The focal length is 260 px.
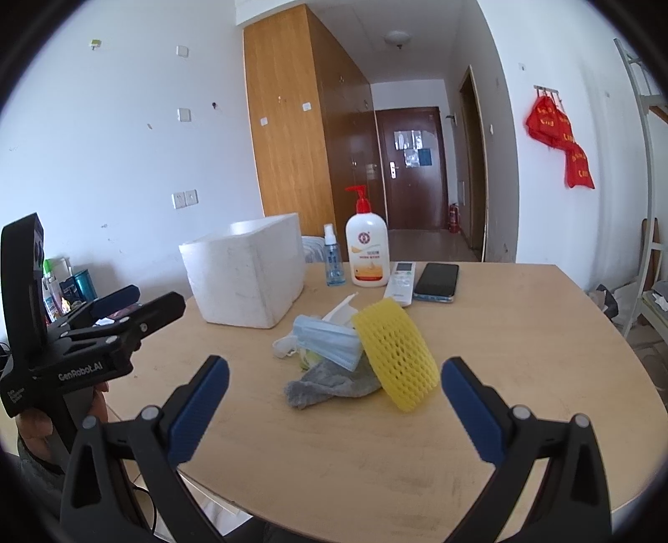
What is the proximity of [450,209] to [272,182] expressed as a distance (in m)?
2.926

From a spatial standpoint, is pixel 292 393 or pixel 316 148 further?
pixel 316 148

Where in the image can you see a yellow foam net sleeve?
(397, 353)

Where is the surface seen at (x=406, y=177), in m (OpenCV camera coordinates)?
(1.143, -1.718, 3.751)

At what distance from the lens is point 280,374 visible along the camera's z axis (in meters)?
0.311

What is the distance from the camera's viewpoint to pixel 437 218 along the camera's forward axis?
12.695 feet

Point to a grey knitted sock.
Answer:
(330,386)

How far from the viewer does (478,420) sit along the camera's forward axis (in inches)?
2.74

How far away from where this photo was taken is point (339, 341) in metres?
0.274

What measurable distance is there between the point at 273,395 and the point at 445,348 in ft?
0.744

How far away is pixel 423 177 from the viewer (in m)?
3.661

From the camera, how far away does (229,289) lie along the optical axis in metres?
0.402

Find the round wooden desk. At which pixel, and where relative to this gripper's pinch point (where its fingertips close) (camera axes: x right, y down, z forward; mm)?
(522,334), offset (274, 37, 166)

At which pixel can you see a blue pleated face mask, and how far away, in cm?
(327, 339), 28.1 cm

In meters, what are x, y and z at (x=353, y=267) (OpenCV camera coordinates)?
(0.037, -0.035, 0.512)

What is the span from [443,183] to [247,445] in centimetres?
423.0

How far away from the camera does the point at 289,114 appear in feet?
5.062

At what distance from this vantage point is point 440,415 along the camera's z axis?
0.217m

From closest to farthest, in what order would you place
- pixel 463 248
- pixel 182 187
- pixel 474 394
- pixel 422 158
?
pixel 474 394 → pixel 182 187 → pixel 463 248 → pixel 422 158

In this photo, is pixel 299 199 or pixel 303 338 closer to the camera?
pixel 303 338

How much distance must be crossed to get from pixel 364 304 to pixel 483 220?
2.801m
